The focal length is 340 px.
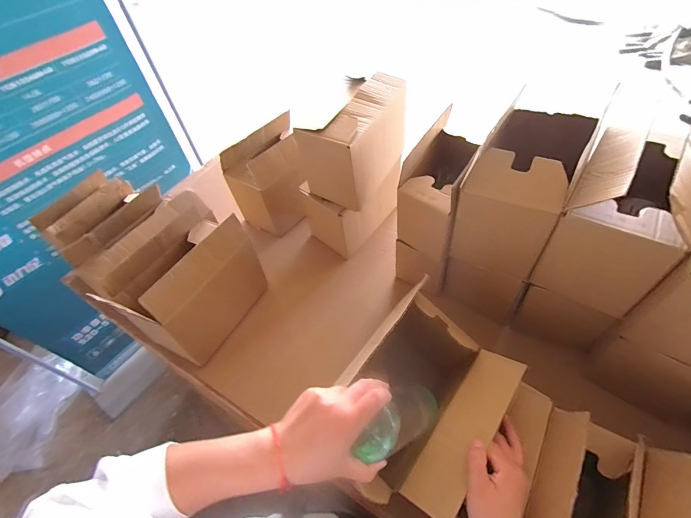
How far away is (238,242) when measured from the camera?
66.4 cm

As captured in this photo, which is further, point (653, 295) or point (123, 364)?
point (123, 364)

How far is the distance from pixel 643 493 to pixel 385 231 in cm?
63.5

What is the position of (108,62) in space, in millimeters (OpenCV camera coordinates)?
(-704, -586, 1021)

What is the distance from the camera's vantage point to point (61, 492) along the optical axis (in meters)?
0.318

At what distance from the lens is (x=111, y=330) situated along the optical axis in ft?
4.519

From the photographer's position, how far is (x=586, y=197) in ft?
1.400

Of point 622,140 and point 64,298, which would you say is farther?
point 64,298

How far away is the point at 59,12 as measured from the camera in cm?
93.9

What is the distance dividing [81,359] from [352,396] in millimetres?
1467

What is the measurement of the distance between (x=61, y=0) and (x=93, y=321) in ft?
3.391

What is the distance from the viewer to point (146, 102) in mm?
1140

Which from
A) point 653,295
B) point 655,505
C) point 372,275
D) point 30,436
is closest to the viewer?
point 655,505

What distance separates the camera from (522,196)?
0.470 m

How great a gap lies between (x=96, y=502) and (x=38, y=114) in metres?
1.067

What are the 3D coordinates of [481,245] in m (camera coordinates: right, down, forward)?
(0.234, -0.024, 0.591)

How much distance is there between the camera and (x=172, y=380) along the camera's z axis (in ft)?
4.827

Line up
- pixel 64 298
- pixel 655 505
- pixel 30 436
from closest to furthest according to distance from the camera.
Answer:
1. pixel 655 505
2. pixel 64 298
3. pixel 30 436

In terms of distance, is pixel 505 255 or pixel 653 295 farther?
pixel 505 255

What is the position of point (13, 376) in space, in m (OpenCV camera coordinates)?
(-1.548, 0.546, 1.598)

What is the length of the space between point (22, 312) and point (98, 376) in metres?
0.490

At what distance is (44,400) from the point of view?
1400 millimetres

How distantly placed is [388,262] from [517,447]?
1.538 feet
